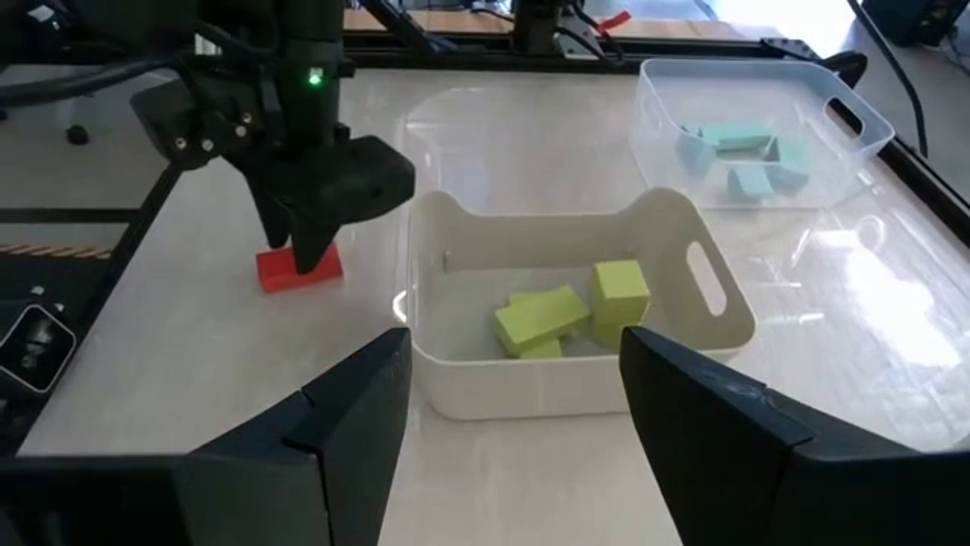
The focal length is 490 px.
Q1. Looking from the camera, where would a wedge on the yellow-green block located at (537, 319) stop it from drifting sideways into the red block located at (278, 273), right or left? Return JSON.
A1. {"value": "left"}

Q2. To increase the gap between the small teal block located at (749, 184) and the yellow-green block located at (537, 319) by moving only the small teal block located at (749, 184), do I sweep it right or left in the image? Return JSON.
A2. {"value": "right"}

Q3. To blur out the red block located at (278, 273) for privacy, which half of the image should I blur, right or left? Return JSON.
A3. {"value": "left"}

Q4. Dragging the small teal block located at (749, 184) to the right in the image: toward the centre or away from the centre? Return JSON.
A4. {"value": "away from the centre"}

